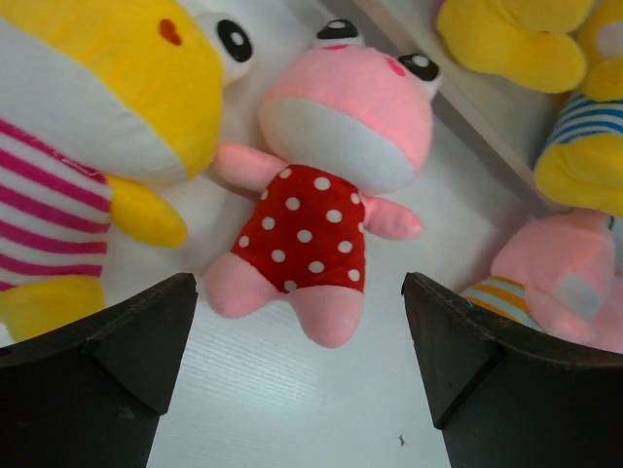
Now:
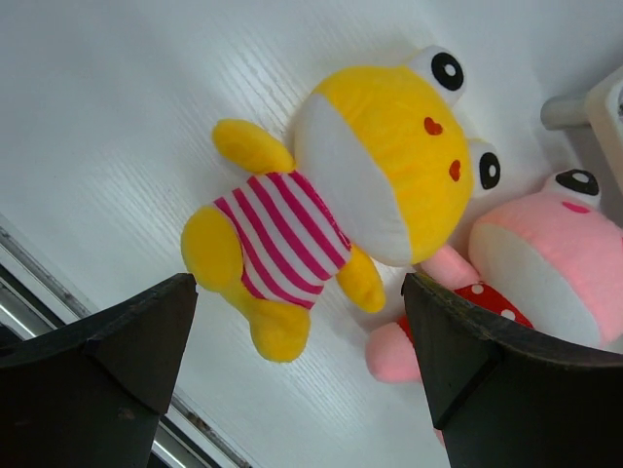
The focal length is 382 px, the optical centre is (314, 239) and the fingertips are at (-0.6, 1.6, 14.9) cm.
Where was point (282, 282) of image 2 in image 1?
[26, 255]
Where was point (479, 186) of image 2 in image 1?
[230, 60]
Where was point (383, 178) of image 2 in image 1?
[77, 65]
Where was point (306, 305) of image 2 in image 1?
[84, 271]
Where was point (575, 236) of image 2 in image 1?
[342, 71]
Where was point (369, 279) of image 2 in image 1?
[151, 209]
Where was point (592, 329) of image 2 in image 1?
[397, 156]
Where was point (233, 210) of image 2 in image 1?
out of view
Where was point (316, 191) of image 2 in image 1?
[8, 121]
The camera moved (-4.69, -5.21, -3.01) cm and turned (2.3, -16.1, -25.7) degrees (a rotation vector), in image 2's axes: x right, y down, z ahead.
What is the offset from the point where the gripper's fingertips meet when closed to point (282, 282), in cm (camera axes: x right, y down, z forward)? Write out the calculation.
In image 1: (26, 255)
Lens distortion: small
Without the rotation = (26, 255) rotated by (-2.3, 16.1, 25.7) degrees = (180, 180)
Shift in x = 180 - 282 = -102 px
Pixels from centre = 180 - 314 = -134 px
Depth = (focal length · move right - pixels from centre · move ahead) / shift = (382 · (-4.69) - (-134) · (-3.01)) / (-102) = (-1791.58 - 403.34) / (-102) = -2194.92 / (-102) = 21.5 cm
Right of the camera = (x - centre x) · depth / focal length = (282 - 314) · 21.5 / 382 = -1.8 cm
Down from the camera = (y - centre y) · depth / focal length = (282 - 239) · 21.5 / 382 = 2.4 cm
From the fingertips = (right, down, depth) - fingertips = (-1.8, 2.4, 21.5) - (-0.6, 1.6, 14.9) = (-1.2, 0.8, 6.6) cm
Would closing now pinch that exact spot? no
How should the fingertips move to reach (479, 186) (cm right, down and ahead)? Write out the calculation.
In image 1: (230, 60)
Lens distortion: small
Without the rotation = (230, 60) rotated by (-2.3, 16.1, 25.7) degrees = (417, 82)
Shift in y = 82 - 186 = -104 px
Pixels from centre = 82 - 239 = -157 px
Depth = (focal length · move down - pixels from centre · move ahead) / shift = (382 · (-5.21) - (-157) · (-3.01)) / (-104) = (-1990.22 - 472.57) / (-104) = -2462.79 / (-104) = 23.7 cm
Right of the camera = (x - centre x) · depth / focal length = (479 - 314) · 23.7 / 382 = 10.2 cm
Down from the camera = (y - centre y) · depth / focal length = (186 - 239) · 23.7 / 382 = -3.3 cm
From the fingertips = (right, down, depth) - fingertips = (10.2, -3.3, 23.7) - (-0.6, 1.6, 14.9) = (10.8, -4.9, 8.8) cm
Would closing now pinch that exact spot? no
